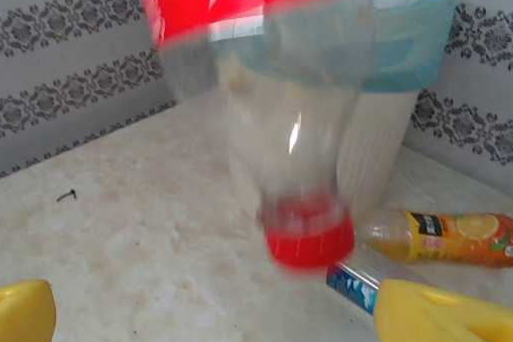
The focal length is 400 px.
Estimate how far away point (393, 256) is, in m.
0.460
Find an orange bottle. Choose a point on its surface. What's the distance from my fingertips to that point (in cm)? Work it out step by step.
Where the fingertips would meet: at (215, 299), depth ≈ 9.3 cm
Orange bottle: at (484, 239), depth ≈ 43.4 cm
Forward = object depth - fingertip depth = 43.4 - 9.3 = 34.1 cm
Right of the fingertips ≈ 30.1 cm
Down from the fingertips ≈ 6.3 cm
Distance = sqrt(forward^2 + right^2 + down^2) = sqrt(34.1^2 + 30.1^2 + 6.3^2) = 45.9 cm
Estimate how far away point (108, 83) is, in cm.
78.1
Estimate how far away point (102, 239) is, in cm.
53.6
